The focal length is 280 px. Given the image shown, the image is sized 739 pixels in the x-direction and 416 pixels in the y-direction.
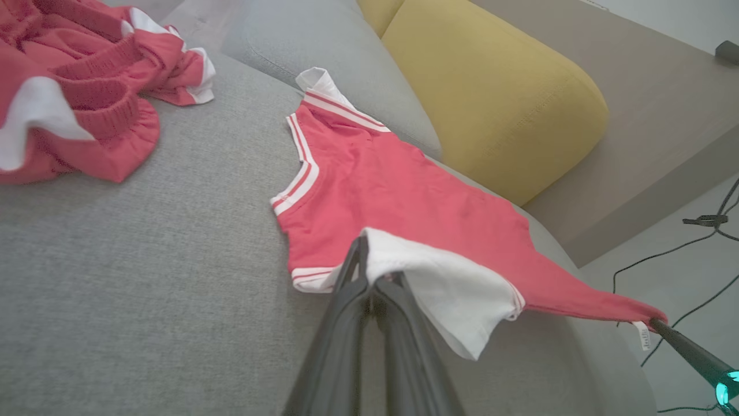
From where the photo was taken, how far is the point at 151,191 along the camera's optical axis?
6.91 inches

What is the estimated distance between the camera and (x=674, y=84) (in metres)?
0.66

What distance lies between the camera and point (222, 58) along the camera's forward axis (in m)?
0.34

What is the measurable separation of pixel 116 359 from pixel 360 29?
1.22 m

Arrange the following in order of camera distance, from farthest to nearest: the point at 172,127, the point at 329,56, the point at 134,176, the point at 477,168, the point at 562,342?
the point at 477,168 → the point at 329,56 → the point at 562,342 → the point at 172,127 → the point at 134,176

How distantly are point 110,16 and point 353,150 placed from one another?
0.24m

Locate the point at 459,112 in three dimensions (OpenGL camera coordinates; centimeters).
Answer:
(26.5, 31.5, -82.0)

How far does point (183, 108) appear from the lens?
0.24 m

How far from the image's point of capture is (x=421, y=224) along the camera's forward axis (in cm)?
30.3

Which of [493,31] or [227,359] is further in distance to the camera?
[493,31]

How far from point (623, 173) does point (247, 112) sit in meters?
0.90

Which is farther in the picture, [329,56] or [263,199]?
[329,56]

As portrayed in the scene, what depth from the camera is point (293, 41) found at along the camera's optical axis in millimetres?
574

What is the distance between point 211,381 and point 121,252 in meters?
0.08

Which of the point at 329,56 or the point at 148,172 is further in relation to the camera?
the point at 329,56

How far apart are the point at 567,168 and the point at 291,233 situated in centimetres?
87.0

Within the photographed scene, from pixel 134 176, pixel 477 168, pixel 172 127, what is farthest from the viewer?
pixel 477 168

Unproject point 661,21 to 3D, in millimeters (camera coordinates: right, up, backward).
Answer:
(1031, 703, -910)

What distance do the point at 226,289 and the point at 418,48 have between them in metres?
1.23

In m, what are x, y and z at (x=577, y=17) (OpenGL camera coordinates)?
(0.722, 0.707, -0.933)

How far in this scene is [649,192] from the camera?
68.0 cm

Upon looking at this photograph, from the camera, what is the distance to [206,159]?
0.21 m

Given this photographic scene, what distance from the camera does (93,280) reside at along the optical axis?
0.13 m
